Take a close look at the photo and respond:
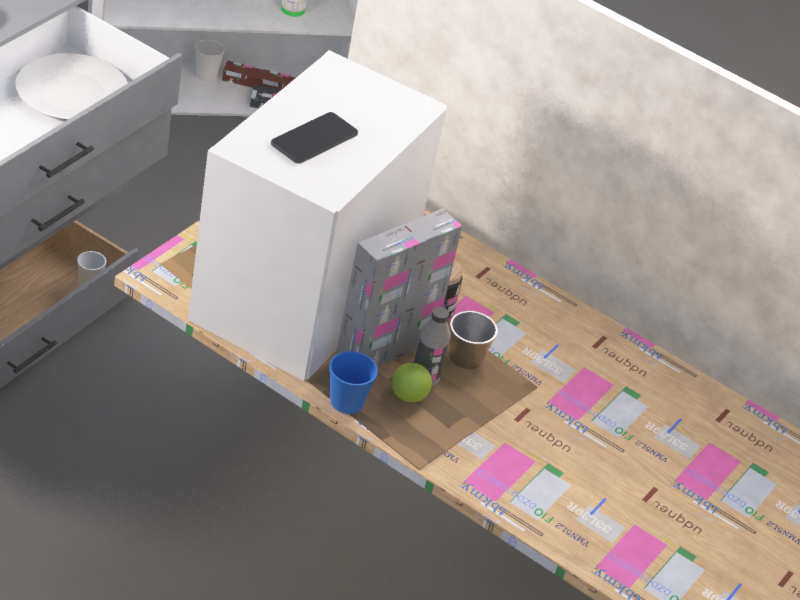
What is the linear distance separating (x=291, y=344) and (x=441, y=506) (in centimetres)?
90.5

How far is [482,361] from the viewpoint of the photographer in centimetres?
351.1

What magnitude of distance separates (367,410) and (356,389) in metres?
0.084

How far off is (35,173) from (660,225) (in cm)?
124.4

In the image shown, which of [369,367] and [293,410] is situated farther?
[293,410]

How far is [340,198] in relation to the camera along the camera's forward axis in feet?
10.406

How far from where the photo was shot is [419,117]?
3.384 m

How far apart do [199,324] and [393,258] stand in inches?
16.82

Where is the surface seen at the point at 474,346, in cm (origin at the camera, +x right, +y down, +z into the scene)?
(13.8, 8.6, 344.2)

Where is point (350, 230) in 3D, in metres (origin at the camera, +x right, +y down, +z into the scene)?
(-0.086, -0.121, 3.244)

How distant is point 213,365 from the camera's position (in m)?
4.350

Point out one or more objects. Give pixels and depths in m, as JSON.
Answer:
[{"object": "cup", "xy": [351, 380], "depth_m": 3.386}, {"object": "box", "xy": [398, 286], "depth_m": 3.336}]

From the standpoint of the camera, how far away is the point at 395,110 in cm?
338.8

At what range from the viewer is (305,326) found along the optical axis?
130.81 inches

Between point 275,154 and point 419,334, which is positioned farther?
point 419,334

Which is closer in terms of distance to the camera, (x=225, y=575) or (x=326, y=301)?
(x=326, y=301)

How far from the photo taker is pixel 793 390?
3.613 metres

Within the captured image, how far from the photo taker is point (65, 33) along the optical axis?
13.568ft
